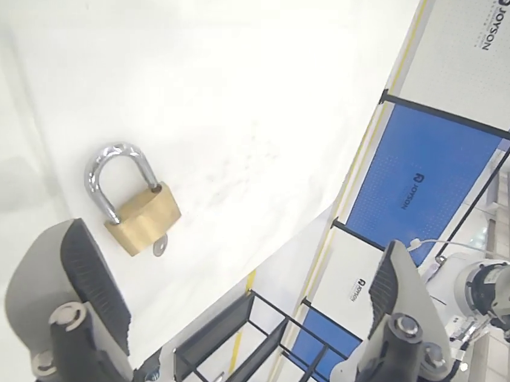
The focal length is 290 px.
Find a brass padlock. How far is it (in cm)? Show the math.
Position in the image: (141, 224)
Edges: (105, 221), (158, 181)
Size in the image = √((158 - 105)² + (221 - 181)²) = 66 px
Physical size ≈ 4.0 cm
Depth = focal length × physical size / size in the image = 290 × 4.0 / 66 = 17.6 cm
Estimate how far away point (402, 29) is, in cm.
41.1
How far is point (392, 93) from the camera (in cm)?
277.4
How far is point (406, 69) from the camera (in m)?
2.622
